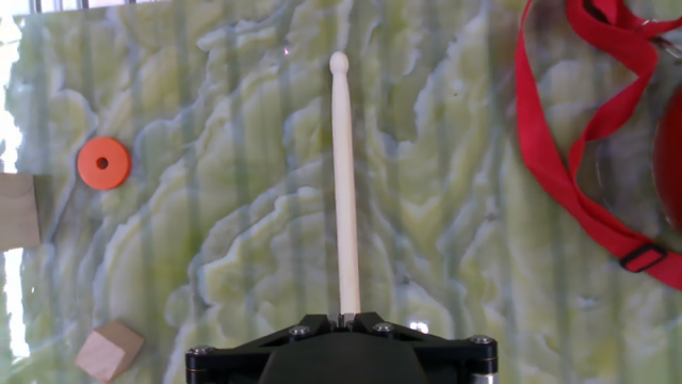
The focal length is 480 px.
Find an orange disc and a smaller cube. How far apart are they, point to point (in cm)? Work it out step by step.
Orange disc: at (104, 161), depth ≈ 39.0 cm
Smaller cube: at (112, 346), depth ≈ 35.6 cm
Difference across the image ≈ 14.0 cm
Depth difference = 39.0 − 35.6 = 3.4 cm
Straight-line distance = √(difference across the image² + depth difference²) = √(14.0² + 3.4²) = 14.4 cm
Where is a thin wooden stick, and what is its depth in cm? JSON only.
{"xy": [342, 124], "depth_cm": 36.7}
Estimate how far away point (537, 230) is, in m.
0.37
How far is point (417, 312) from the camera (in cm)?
37.6
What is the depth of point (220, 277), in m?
0.39
